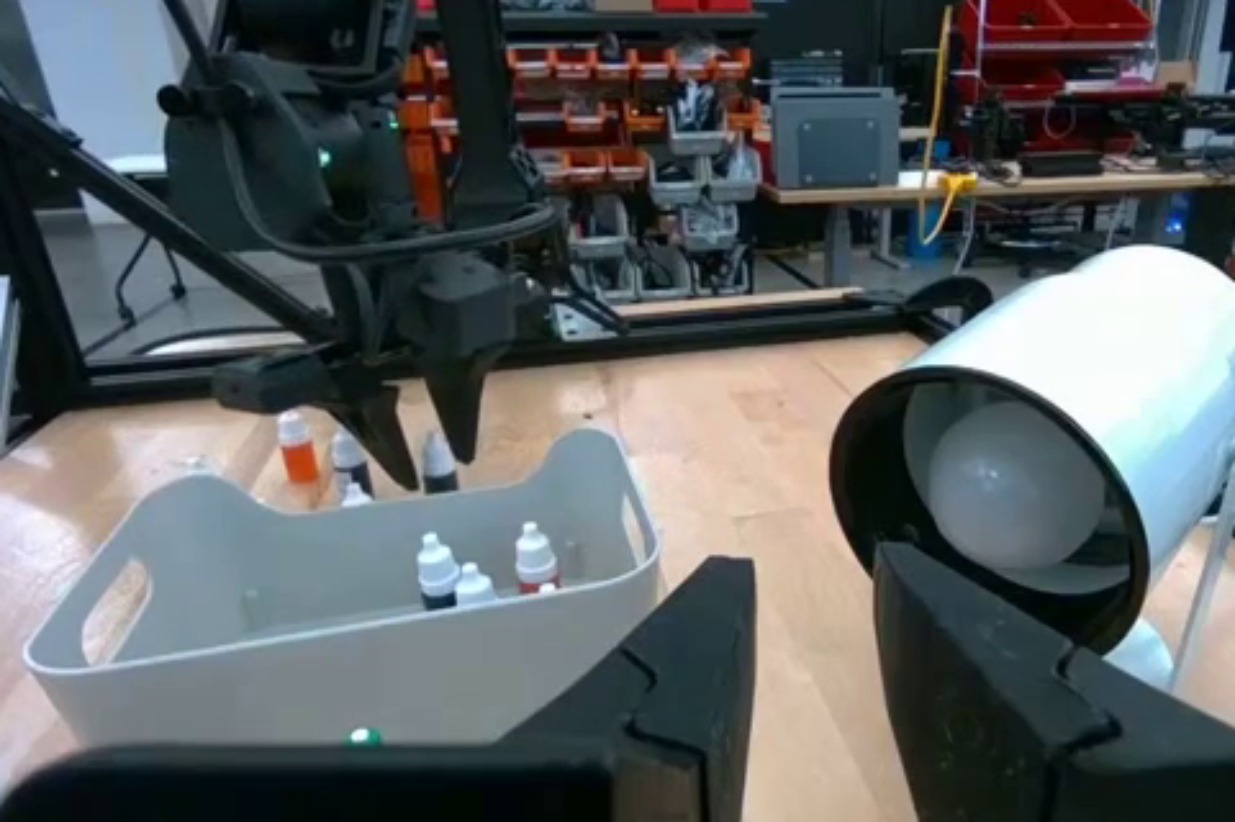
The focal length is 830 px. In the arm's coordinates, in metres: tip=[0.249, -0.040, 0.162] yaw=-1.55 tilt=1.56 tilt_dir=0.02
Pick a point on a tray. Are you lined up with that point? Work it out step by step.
Tray: at (293, 671)
Going straight down, the gripper lands: below the image
Offset right in the image ≈ -0.149 m
Offset up in the image ≈ 0.114 m
Image right, in the arm's axes = (cos(yaw), sin(yaw)) = (cos(-1.55), sin(-1.55)) = (0.021, -1.000)
Image up, in the arm's axes = (-sin(yaw), cos(yaw)) = (1.000, 0.021)
Move = offset right × image right + offset up × image up = -0.149 × (0.021, -1.000) + 0.114 × (1.000, 0.021) = (0.111, 0.151) m
Target = tip + move = (0.249, -0.040) + (0.111, 0.151) = (0.360, 0.111) m
Length of the move = √(0.111² + 0.151²) = 0.187 m
Lined up (within 0.02 m)? 0.187 ≥ 0.02, so no
